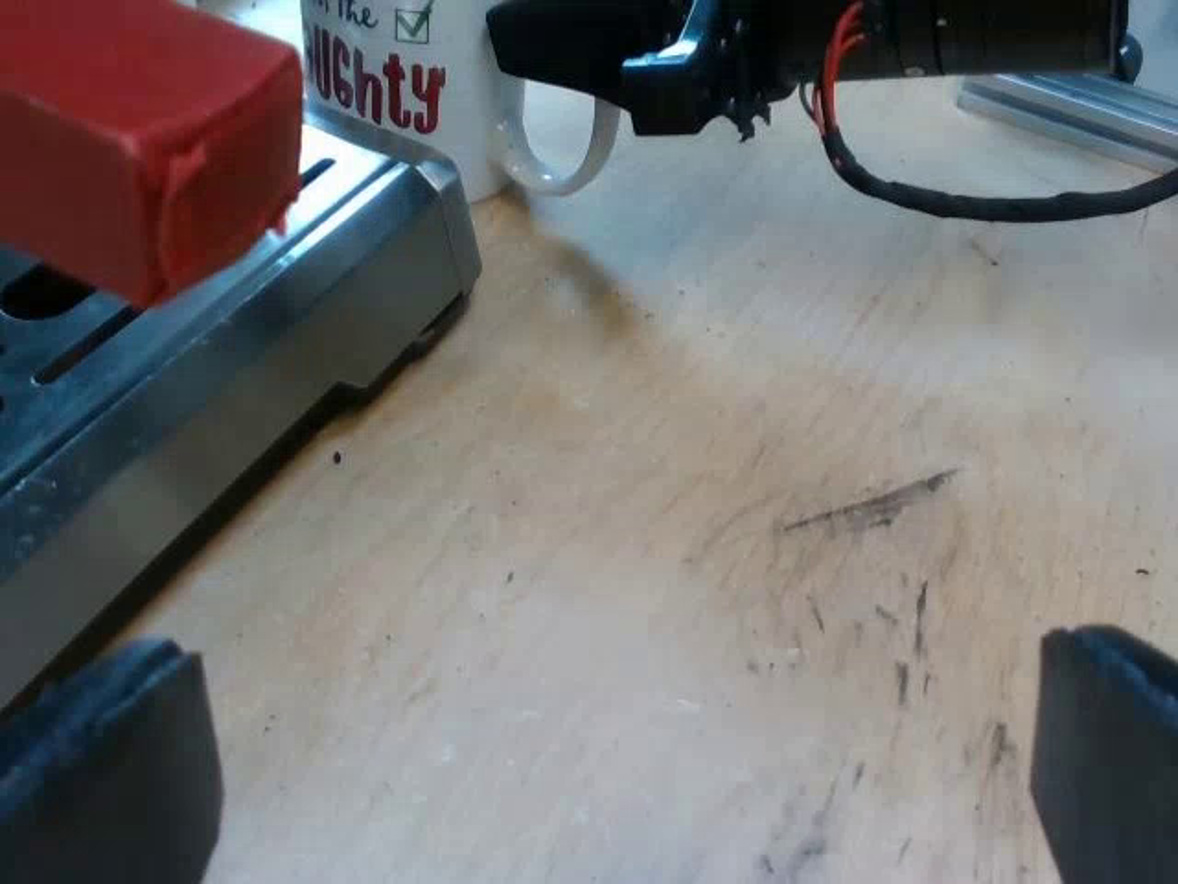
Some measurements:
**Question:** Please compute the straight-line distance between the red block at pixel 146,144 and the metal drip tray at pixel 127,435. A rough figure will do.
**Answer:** 186 mm or so.

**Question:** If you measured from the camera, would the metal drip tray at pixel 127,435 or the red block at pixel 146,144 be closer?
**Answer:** The closer one is the red block.

